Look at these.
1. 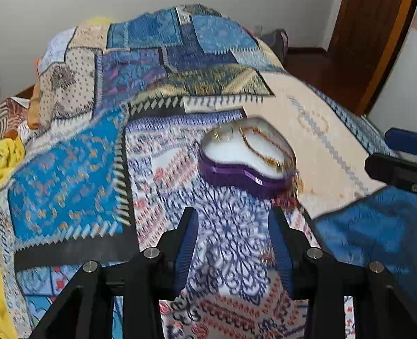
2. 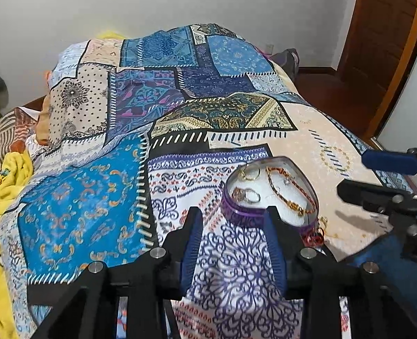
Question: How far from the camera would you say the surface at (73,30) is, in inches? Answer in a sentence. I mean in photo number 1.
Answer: The camera's distance to the surface at (73,30) comes out to 20.8 in.

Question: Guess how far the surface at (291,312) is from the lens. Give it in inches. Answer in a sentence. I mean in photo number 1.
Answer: The range from the camera to the surface at (291,312) is 5.3 in.

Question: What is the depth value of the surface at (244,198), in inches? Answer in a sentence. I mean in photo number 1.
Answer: The surface at (244,198) sits 8.4 in from the camera.

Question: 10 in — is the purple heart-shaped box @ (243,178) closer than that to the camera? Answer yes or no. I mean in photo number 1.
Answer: yes

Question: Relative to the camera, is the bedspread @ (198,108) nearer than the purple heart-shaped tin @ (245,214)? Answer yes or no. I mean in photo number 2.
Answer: no

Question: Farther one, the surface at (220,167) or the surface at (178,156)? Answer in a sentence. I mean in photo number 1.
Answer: Of the pair the surface at (220,167) and the surface at (178,156), the one farther out is the surface at (178,156).

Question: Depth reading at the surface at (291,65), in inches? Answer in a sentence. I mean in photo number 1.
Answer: From the lens, the surface at (291,65) is about 63.4 in away.

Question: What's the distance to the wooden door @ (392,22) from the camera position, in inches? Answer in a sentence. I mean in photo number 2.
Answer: Looking through the camera, the wooden door @ (392,22) is about 34.8 in away.

